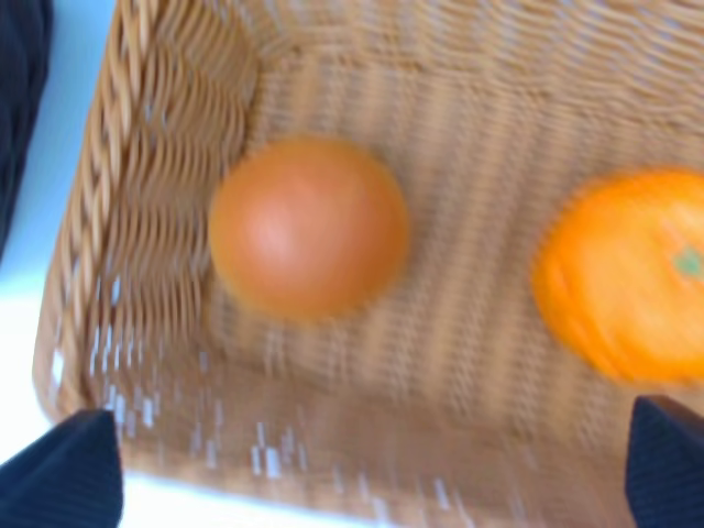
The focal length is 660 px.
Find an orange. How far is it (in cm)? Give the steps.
Pixel: (309, 226)
Endpoints: (209, 229), (408, 229)
Size in pixels = 408 - 209 = 199 px
True size ≈ 6.9 cm
Depth = focal length * true size / size in pixels = 660 * 6.9 / 199 = 22.9 cm
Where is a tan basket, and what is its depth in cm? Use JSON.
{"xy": [433, 407], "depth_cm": 27.1}
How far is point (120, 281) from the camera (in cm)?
21.5
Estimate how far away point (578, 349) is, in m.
0.231
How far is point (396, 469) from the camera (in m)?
0.214
